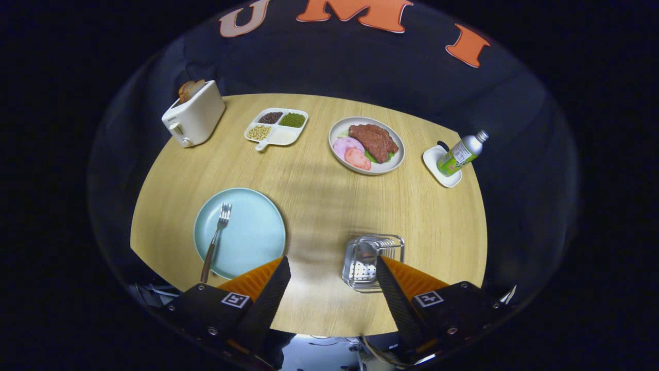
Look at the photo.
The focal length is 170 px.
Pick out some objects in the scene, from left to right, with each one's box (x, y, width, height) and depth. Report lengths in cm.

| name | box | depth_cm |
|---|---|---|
| light blue plate | [194, 188, 91, 91] | 28.8 |
| fork with brown handle | [201, 203, 30, 80] | 29.8 |
| bread slice | [218, 257, 65, 45] | 9.0 |
| white divided dish | [244, 108, 64, 43] | 38.9 |
| white divided dish | [328, 116, 77, 59] | 41.7 |
| cooked meat patty | [349, 124, 49, 39] | 39.1 |
| white divided dish | [423, 145, 39, 43] | 42.2 |
| green bottle | [437, 130, 52, 46] | 28.6 |

